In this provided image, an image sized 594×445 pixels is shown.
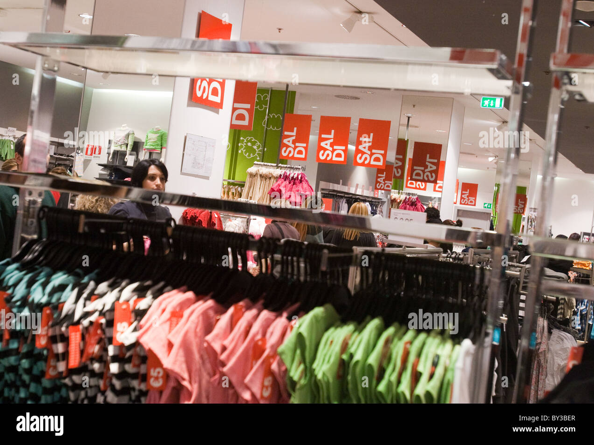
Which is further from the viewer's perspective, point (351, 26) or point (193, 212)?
point (351, 26)

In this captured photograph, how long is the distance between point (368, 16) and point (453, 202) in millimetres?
6412

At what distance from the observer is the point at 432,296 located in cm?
184

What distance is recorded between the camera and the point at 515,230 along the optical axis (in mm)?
19705

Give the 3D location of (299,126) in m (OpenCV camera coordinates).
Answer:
(0.05, -1.86, 10.36)

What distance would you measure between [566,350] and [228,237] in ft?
7.69

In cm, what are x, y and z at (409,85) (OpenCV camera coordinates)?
(42, -51, 197)

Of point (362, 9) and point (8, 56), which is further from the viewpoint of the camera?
point (8, 56)

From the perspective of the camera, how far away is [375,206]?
12.1 meters

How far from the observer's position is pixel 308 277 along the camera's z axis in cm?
188

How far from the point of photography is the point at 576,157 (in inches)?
639

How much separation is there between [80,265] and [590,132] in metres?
12.8

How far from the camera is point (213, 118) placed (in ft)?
18.0

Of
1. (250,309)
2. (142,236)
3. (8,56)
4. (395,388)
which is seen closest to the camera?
(395,388)

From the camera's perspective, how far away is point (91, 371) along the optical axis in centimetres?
181

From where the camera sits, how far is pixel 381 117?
14.8 m

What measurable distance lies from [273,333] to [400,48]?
3.02 feet

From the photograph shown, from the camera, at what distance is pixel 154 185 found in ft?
13.5

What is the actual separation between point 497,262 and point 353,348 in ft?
1.62

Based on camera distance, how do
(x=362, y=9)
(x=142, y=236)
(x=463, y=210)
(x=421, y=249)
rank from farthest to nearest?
(x=463, y=210) > (x=362, y=9) > (x=421, y=249) > (x=142, y=236)

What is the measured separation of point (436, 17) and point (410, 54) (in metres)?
6.19

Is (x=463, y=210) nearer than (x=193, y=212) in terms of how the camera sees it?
No

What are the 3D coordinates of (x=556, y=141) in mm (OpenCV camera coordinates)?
(819, -257, 1694)
